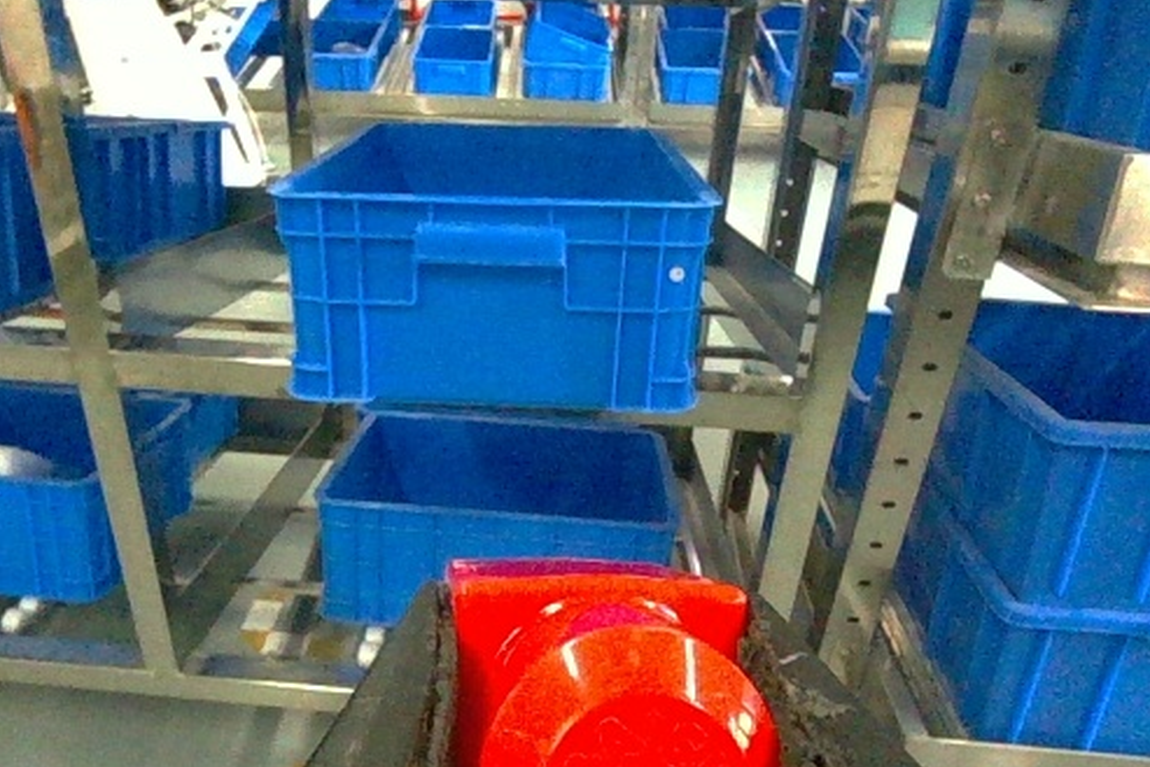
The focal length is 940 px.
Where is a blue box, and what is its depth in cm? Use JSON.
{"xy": [477, 264], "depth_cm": 66.9}
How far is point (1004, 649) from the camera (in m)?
0.853
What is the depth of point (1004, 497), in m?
0.853
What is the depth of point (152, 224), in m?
1.247
